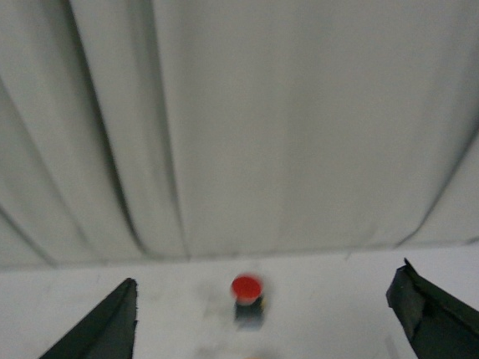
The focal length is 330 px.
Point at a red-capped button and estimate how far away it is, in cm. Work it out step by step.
Pixel: (247, 286)
Edge pixels: (231, 289), (262, 289)
Apparent size = 262 - 231 = 31 px
True size: about 3.5 cm
Distance from the camera = focal length * true size / apparent size = 330 * 3.5 / 31 = 37.3 cm
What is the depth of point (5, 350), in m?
0.440
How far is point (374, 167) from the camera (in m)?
0.403
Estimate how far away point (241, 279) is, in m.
0.396
